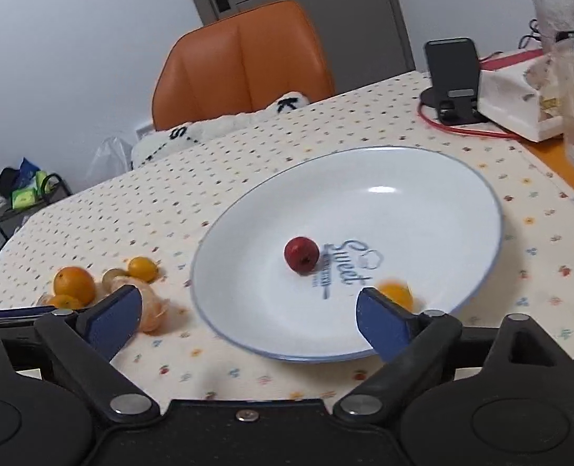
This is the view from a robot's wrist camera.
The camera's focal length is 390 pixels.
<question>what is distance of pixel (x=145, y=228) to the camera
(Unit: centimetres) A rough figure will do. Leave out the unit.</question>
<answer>42</answer>
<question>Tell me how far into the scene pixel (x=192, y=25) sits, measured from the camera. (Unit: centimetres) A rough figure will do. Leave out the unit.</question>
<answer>154</answer>
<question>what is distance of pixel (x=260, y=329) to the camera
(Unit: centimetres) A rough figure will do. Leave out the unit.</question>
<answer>24</answer>
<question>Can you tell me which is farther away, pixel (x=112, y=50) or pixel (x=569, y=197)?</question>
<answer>pixel (x=112, y=50)</answer>
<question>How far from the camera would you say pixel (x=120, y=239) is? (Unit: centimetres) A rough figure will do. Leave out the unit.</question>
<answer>42</answer>
